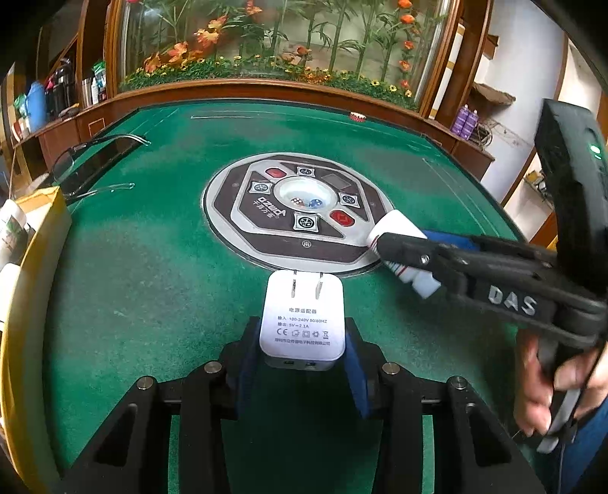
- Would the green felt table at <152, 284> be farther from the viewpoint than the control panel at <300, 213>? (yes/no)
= no
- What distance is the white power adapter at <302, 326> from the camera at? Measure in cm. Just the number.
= 10.3
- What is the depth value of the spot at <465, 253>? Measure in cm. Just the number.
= 9.0
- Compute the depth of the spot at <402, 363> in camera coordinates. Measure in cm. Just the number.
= 12.7
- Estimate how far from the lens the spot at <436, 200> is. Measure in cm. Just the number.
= 27.9
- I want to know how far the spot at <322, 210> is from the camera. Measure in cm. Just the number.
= 20.9
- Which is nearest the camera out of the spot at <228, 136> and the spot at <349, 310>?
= spot at <349, 310>
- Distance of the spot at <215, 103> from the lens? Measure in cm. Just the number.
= 43.3
